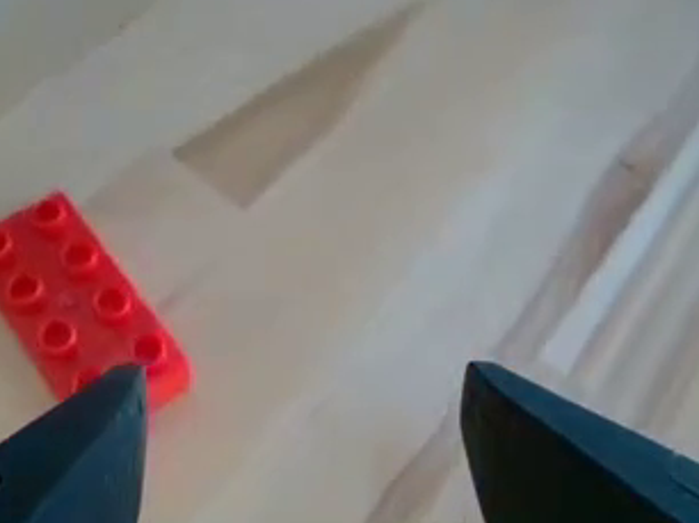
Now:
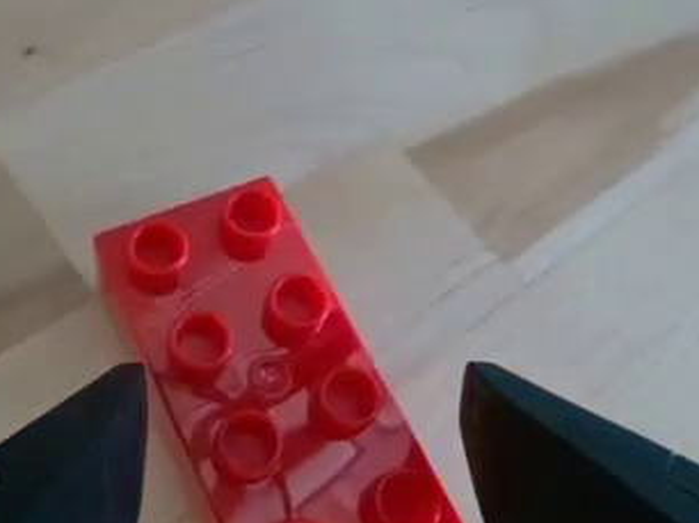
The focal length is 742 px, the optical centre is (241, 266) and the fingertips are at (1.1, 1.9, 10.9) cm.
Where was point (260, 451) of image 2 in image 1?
[63, 340]
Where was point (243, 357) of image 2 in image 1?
[50, 292]
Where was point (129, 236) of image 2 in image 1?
out of view
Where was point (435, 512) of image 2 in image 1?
[163, 351]
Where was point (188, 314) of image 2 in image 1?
[15, 276]
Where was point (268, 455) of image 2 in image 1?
[68, 341]
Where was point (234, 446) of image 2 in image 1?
[49, 339]
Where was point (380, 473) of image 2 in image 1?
[134, 337]
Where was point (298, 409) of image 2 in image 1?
[83, 313]
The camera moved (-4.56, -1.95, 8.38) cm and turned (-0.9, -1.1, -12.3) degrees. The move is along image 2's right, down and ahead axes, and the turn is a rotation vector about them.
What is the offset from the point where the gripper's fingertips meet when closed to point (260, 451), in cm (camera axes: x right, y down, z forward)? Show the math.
Match in image 1: (63, 340)
Lens distortion: small
With the camera's turn undone = (63, 340) rotated by (0.9, 1.1, 12.3) degrees = (68, 290)
Parallax in x = 68 - 260 = -192 px
Pixels from centre = 68 - 241 = -173 px
Depth = (focal length × move right - pixels from centre × move ahead) / parallax = (742 × (-4.56) - (-173) × 8.38) / (-192) = (-3383.52 - (-1449.74)) / (-192) = -1933.78 / (-192) = 10.1 cm
Right of the camera = (x - centre x) × depth / focal length = (260 - 241) × 10.1 / 742 = 0.3 cm
Down from the camera = (y - centre y) × depth / focal length = (451 - 266) × 10.1 / 742 = 2.5 cm
Offset = (right, down, depth) - fingertips = (0.3, 2.5, 10.1) - (1.1, 1.9, 10.9) = (-0.8, 0.6, -0.8) cm
Would the fingertips close on that exact spot? yes
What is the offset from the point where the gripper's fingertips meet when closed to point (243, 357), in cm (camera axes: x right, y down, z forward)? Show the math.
Match in image 1: (50, 292)
Lens distortion: small
With the camera's turn undone = (50, 292) rotated by (0.9, 1.1, 12.3) degrees = (65, 241)
Parallax in x = 65 - 243 = -178 px
Pixels from centre = 65 - 241 = -176 px
Depth = (focal length × move right - pixels from centre × move ahead) / parallax = (742 × (-4.56) - (-176) × 8.38) / (-178) = (-3383.52 - (-1474.88)) / (-178) = -1908.64 / (-178) = 10.7 cm
Right of the camera = (x - centre x) × depth / focal length = (243 - 241) × 10.7 / 742 = 0.0 cm
Down from the camera = (y - centre y) × depth / focal length = (357 - 266) × 10.7 / 742 = 1.3 cm
Offset = (right, down, depth) - fingertips = (0.0, 1.3, 10.7) - (1.1, 1.9, 10.9) = (-1.1, -0.6, -0.2) cm
Would the fingertips close on that exact spot? yes
